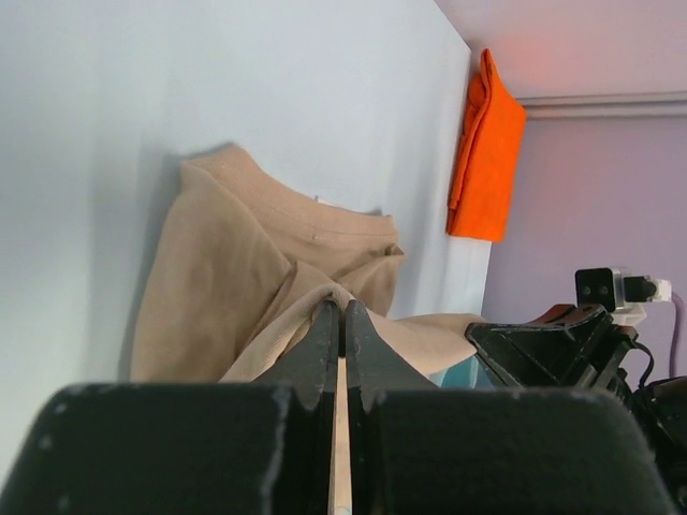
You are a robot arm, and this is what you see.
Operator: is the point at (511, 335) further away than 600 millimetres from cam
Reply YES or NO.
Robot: NO
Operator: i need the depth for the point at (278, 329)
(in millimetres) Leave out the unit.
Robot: 141
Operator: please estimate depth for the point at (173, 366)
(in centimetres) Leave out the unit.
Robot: 18.8
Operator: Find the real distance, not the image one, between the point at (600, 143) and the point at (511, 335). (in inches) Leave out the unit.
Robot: 19.2
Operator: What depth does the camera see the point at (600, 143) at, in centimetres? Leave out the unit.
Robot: 65.0
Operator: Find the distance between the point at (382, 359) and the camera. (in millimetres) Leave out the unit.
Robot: 92
